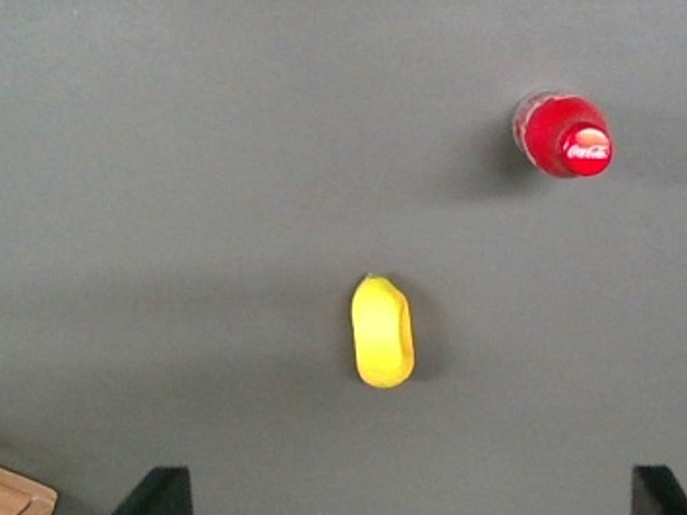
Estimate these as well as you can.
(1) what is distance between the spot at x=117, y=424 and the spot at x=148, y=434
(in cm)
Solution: Looks like 2.6 centimeters.
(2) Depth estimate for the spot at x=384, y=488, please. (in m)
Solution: It's 0.653 meters away.
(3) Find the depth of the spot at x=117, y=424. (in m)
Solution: Estimated at 0.663 meters.
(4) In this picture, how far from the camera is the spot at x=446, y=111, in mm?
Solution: 563 millimeters from the camera.
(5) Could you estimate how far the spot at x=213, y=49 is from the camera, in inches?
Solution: Estimated at 22.5 inches.
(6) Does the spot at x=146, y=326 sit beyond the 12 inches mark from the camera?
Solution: yes
